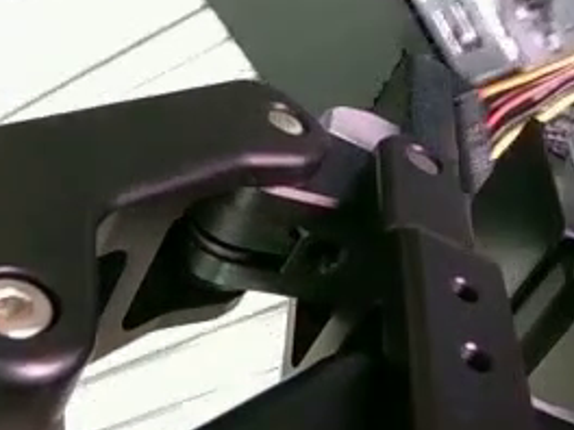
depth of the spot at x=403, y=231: 9.5 cm
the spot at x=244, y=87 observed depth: 11.3 cm
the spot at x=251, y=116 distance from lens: 10.8 cm
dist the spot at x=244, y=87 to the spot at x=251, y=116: 0.6 cm
